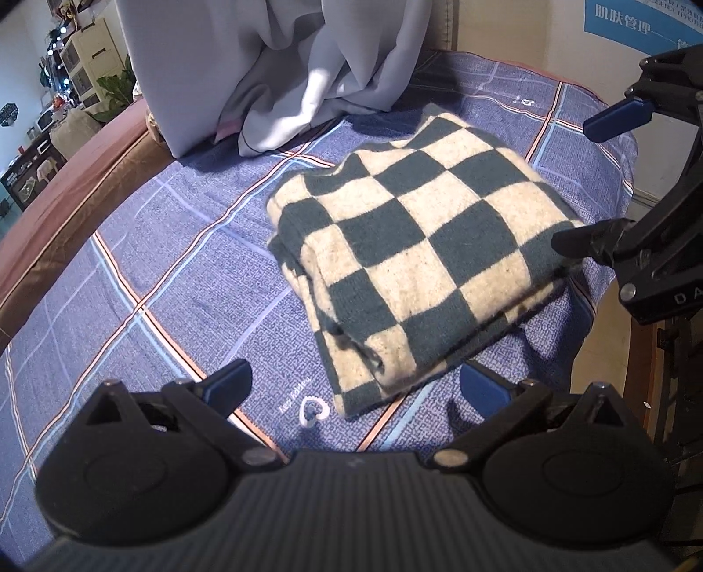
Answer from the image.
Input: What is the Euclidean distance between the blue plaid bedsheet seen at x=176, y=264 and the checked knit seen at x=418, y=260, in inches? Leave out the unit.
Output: 12.3
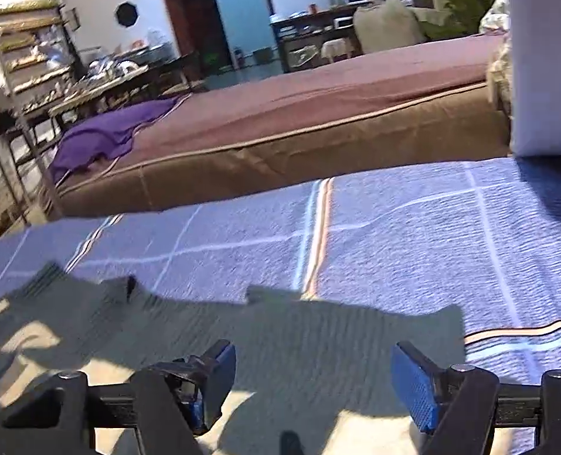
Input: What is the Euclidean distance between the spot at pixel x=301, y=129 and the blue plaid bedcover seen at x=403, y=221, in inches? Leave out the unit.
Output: 22.6
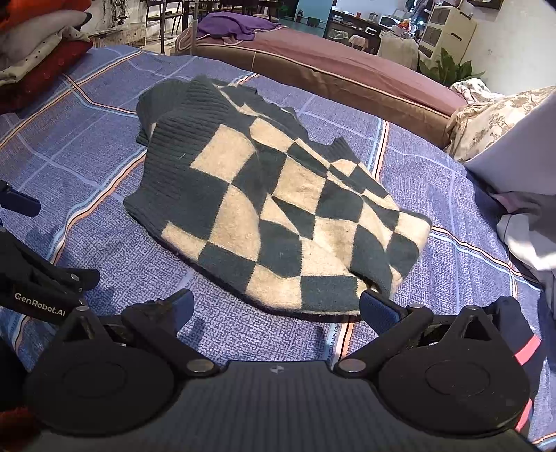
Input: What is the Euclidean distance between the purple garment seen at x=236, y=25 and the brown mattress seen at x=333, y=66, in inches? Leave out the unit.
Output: 16.8
